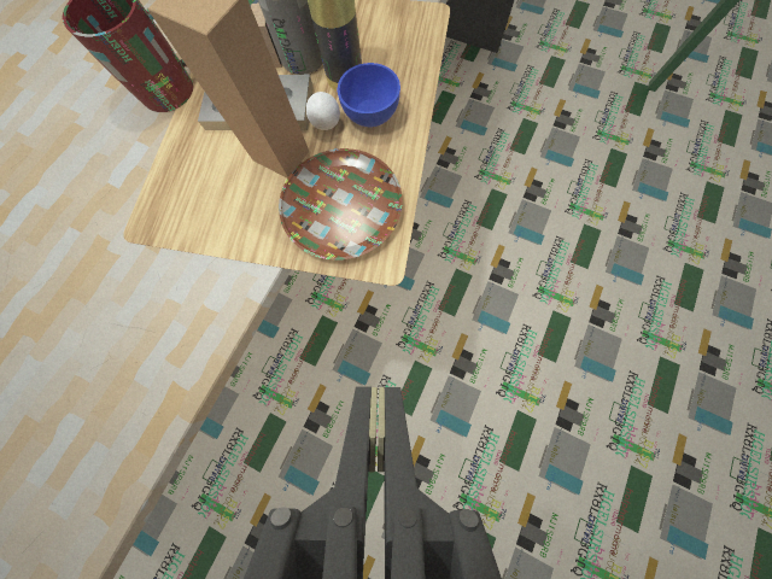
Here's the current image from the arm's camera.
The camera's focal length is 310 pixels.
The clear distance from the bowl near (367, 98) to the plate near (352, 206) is 3.7 centimetres.
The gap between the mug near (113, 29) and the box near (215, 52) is 15.6 centimetres.
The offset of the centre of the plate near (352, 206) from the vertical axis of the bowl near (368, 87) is 16.1 centimetres.
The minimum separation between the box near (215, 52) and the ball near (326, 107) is 2.9 centimetres.
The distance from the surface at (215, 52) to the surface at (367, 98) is 25.0 centimetres.
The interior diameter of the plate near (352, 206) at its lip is 16.1 centimetres.
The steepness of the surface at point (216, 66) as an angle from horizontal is 90 degrees.
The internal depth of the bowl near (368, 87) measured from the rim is 4.1 centimetres.
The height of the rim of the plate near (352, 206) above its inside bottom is 0.9 centimetres.
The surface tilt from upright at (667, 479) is 90 degrees.
